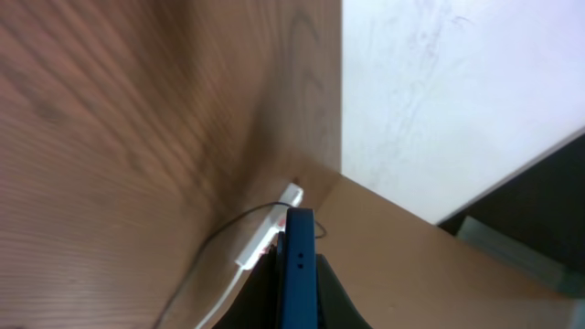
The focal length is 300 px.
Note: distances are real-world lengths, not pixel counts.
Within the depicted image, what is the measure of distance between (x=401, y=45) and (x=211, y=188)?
0.34 m

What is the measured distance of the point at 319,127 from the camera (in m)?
0.64

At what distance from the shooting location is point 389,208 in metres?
1.02

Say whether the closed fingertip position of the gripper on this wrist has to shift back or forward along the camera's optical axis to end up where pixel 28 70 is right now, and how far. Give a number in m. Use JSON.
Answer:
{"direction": "forward", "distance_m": 0.069}

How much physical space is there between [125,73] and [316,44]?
0.951 feet

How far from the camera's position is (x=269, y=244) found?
65.3cm

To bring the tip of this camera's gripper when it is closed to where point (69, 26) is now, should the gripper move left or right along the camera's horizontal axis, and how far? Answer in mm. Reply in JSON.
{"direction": "left", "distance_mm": 129}

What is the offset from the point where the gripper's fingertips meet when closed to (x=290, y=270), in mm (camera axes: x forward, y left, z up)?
(-22, 0, 7)

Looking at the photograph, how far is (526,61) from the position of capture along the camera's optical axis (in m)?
0.35

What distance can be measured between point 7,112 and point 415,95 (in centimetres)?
51.7

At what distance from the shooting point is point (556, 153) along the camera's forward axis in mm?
502

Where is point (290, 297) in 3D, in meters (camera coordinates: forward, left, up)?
(0.068, 0.001, -0.030)

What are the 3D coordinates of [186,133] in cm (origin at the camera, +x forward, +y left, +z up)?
(29.8, 10.8, 3.1)

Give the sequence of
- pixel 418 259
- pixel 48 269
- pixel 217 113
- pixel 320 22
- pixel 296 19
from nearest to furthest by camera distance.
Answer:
pixel 48 269, pixel 217 113, pixel 296 19, pixel 320 22, pixel 418 259

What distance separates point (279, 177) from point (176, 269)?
0.25 metres

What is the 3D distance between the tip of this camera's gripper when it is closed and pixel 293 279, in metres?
0.02

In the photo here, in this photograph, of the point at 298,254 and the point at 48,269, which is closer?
the point at 298,254

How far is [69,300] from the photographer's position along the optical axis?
0.28 meters

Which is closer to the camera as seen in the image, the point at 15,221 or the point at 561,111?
the point at 15,221

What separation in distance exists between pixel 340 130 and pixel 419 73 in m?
0.33

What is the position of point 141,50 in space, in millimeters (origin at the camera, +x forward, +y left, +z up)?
(213, 111, 82)

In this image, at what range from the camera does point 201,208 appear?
15.55 inches

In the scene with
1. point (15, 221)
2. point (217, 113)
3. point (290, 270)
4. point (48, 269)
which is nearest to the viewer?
point (290, 270)

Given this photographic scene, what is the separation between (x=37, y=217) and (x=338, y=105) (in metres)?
0.57

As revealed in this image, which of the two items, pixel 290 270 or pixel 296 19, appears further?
pixel 296 19

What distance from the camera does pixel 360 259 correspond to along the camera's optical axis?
0.96 metres

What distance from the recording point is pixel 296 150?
587 millimetres
